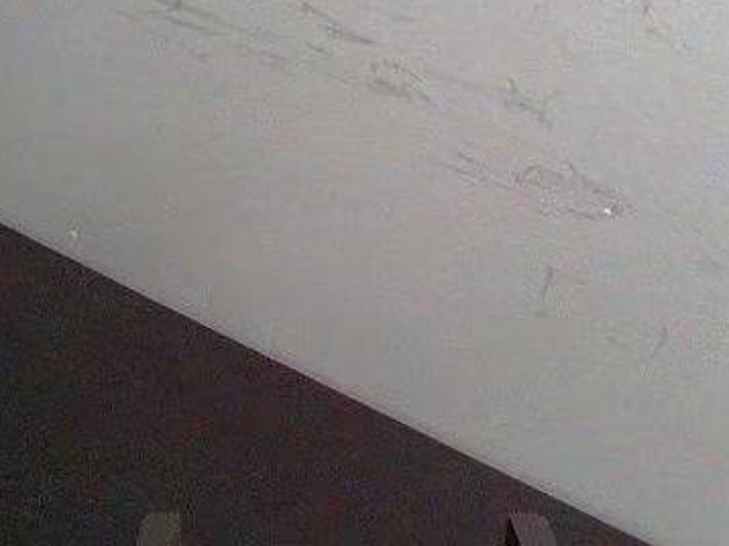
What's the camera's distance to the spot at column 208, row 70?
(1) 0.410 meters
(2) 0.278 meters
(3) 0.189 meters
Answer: (1)
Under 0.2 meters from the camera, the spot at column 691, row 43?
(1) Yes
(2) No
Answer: (2)
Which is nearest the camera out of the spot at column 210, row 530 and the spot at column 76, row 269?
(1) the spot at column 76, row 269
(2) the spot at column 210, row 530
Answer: (2)
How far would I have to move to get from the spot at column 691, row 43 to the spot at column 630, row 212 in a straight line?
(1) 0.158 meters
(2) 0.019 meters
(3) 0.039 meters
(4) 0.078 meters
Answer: (4)
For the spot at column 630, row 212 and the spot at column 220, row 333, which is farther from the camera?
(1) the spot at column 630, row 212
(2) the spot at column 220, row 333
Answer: (2)
